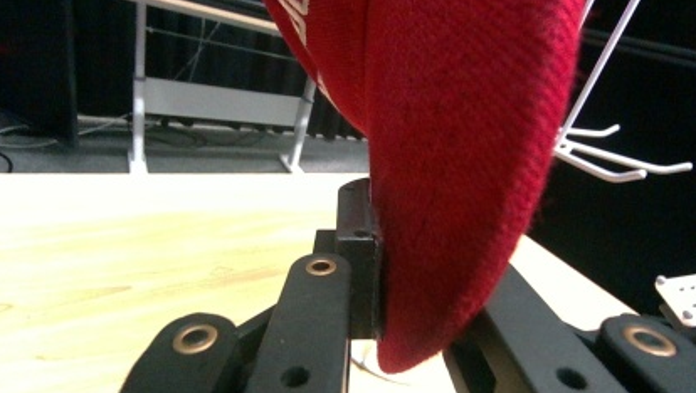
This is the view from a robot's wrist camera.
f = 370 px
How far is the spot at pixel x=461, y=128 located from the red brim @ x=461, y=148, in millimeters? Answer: Approximately 3 mm.
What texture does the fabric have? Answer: It has a ribbed, woven-looking texture.
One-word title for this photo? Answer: Gripping
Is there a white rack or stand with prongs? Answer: Yes, a white stand with prongs is on the right.
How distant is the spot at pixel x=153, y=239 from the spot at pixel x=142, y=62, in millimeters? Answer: Roughly 1270 mm.
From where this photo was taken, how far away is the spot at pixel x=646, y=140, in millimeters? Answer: Close to 1024 mm.
